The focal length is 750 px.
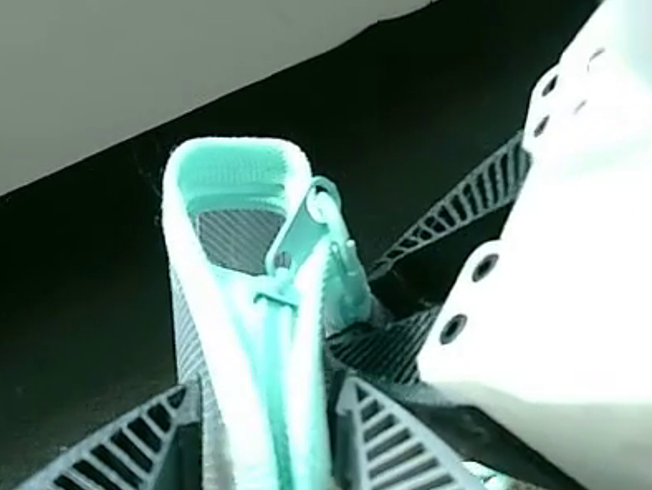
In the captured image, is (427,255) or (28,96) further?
(28,96)

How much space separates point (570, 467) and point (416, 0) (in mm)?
455

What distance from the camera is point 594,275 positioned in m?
0.10

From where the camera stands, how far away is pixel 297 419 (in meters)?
0.13

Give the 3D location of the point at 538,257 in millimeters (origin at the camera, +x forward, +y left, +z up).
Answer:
(113, -31, -2)

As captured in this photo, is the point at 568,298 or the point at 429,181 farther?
the point at 429,181

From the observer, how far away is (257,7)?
470 millimetres

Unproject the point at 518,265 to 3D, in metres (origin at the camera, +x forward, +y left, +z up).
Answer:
(0.116, -0.029, -0.003)

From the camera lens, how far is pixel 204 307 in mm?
134

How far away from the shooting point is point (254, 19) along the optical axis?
18.65 inches

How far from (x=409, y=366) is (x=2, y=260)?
0.37 m

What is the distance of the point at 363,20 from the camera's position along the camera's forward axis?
513mm

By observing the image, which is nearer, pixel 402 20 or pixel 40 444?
pixel 40 444

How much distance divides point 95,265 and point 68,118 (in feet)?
0.32

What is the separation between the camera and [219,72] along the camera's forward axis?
48.5cm

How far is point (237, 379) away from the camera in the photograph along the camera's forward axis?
0.12 meters

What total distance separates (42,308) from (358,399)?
1.104 feet

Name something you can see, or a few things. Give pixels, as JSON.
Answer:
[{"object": "pouch", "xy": [234, 234]}]
